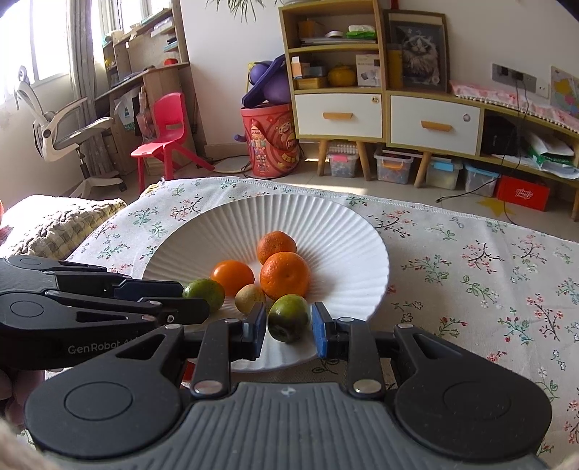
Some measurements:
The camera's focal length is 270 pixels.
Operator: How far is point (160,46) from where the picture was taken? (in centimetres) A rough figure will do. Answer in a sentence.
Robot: In this image, the depth of point (160,46) is roughly 131 cm.
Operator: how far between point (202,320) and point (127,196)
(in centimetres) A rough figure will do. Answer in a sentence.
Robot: From point (202,320) to point (127,196) it is 156 cm.
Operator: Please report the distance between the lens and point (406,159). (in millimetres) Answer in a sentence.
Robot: From the lens, point (406,159) is about 986 mm away.
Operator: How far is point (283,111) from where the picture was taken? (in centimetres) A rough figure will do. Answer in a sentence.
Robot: The depth of point (283,111) is 107 cm.
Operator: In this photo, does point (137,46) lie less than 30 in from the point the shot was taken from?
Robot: No.
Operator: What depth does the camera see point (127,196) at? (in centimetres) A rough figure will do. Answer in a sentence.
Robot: The camera is separated from point (127,196) by 139 cm.
